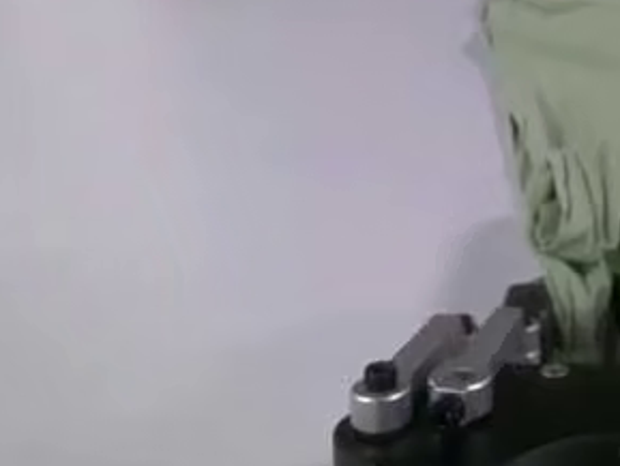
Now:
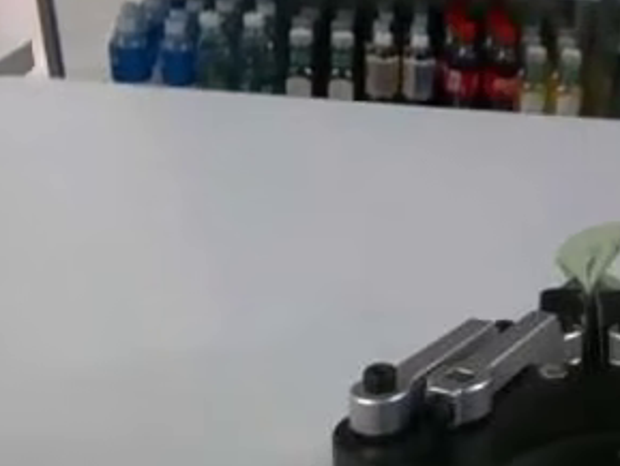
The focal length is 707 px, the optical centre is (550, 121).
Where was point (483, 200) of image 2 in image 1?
[449, 64]
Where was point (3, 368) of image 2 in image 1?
out of view
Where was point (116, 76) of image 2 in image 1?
hidden
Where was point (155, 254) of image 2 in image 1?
[87, 133]
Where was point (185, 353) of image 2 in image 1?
[101, 224]
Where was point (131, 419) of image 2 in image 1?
[33, 289]
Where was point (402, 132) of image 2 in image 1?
[369, 4]
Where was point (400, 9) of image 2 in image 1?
out of view
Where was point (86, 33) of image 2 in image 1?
out of view
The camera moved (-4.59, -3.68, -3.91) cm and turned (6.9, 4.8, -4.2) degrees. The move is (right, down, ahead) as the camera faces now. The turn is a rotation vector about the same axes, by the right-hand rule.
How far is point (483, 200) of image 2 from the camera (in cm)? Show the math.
Same point in image 1: (449, 64)
Lens distortion: small
With the camera's turn undone = (449, 64) rotated by (-6.9, -4.8, 4.2) degrees = (389, 140)
Parallax in x = 389 - 483 = -94 px
Pixels from centre = 389 - 550 = -161 px
Depth = (focal length * move right - pixels from centre * move ahead) / parallax = (707 * (-4.59) - (-161) * (-3.91)) / (-94) = (-3245.13 - 629.51) / (-94) = -3874.64 / (-94) = 41.2 cm
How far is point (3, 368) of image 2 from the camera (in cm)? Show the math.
Same point in image 1: out of view, so can't triangulate
Depth by eye: about 25.9 cm
